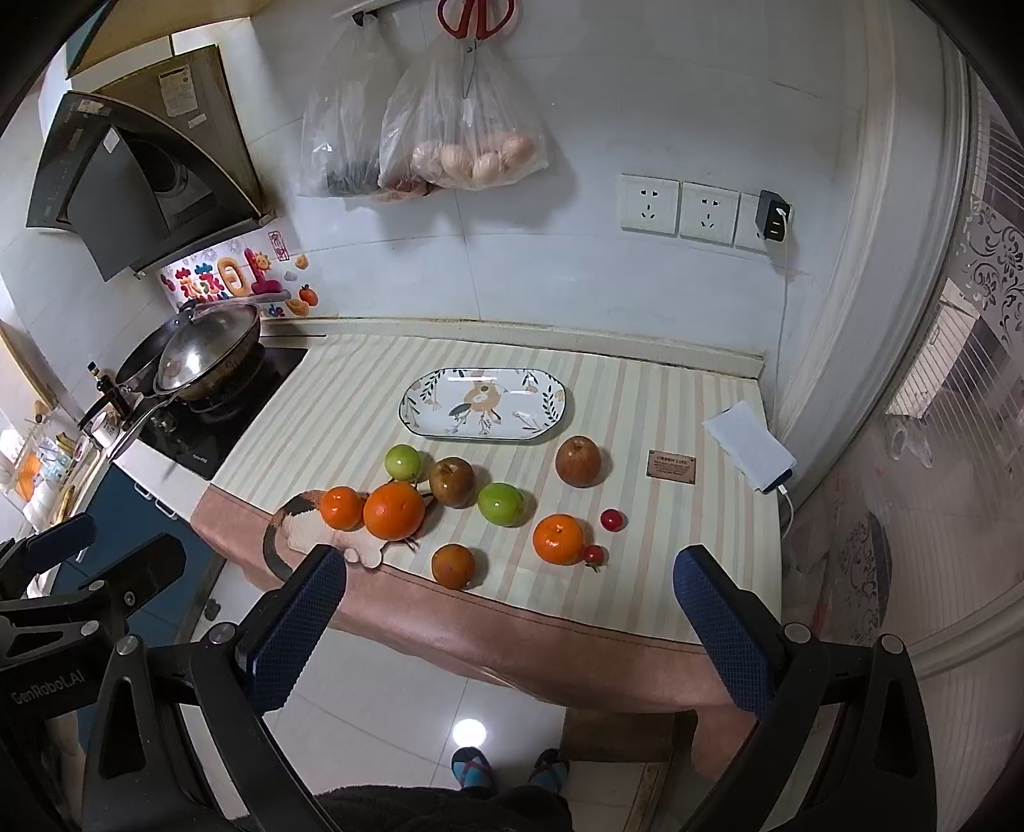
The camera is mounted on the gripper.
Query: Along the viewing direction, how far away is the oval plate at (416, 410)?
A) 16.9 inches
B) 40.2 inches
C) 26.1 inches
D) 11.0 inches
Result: C) 26.1 inches
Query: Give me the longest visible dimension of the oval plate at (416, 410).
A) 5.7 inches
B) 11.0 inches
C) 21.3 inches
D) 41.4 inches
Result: B) 11.0 inches
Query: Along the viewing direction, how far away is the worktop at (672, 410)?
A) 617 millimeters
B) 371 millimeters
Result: A) 617 millimeters
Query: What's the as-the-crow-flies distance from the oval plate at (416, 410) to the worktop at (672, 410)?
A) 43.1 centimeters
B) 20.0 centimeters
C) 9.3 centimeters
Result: A) 43.1 centimeters
